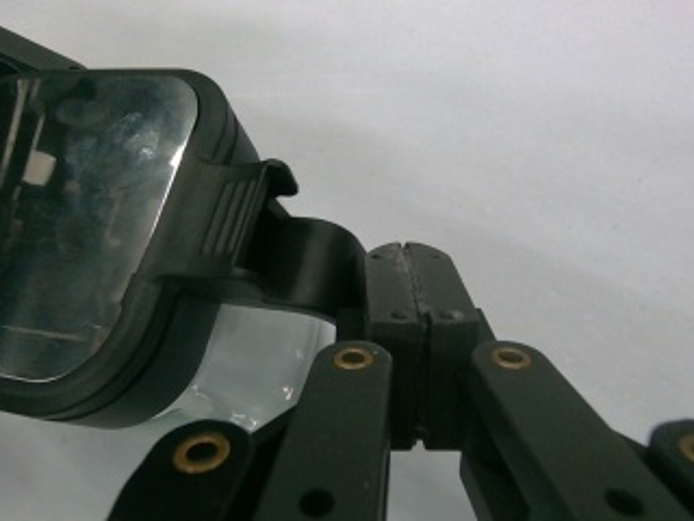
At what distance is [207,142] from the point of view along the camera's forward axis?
95mm

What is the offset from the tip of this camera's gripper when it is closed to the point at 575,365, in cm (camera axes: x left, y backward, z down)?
(-5.2, -2.0, 2.2)

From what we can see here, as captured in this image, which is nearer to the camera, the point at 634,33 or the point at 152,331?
the point at 152,331

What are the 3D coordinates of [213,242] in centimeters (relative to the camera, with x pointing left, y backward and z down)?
(2.4, -8.7, -0.3)

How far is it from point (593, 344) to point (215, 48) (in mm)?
232

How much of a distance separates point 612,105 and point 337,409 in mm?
163

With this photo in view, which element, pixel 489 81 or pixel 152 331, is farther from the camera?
pixel 489 81

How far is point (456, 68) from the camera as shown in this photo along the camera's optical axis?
19.7cm

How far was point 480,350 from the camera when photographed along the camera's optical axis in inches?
2.87

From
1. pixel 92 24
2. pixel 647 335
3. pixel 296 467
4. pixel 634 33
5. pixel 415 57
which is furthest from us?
pixel 92 24

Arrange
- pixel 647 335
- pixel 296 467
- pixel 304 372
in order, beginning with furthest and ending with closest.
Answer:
pixel 304 372
pixel 647 335
pixel 296 467

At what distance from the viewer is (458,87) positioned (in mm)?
192

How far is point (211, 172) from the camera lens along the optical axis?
9.2cm

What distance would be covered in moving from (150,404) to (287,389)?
2.63 inches

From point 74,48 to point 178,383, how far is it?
0.938 feet

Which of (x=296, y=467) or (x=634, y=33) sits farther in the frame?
(x=634, y=33)

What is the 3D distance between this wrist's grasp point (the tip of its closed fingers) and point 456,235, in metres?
0.058

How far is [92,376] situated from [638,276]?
0.469ft

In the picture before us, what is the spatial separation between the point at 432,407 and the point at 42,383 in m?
0.068

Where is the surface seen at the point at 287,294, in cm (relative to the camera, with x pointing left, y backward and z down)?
(1.2, -9.7, 0.7)

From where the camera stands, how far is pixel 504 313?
0.475ft

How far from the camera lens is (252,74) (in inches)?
9.26

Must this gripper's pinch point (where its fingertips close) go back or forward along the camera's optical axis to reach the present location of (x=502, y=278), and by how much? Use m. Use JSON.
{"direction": "forward", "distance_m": 0.038}

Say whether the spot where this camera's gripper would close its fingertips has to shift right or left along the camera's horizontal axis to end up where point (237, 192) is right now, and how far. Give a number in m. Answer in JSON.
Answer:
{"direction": "left", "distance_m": 0.034}

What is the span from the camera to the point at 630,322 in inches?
5.21

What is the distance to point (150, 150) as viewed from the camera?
0.316 ft

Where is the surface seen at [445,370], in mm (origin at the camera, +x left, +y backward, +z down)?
(-17, -78, 18)
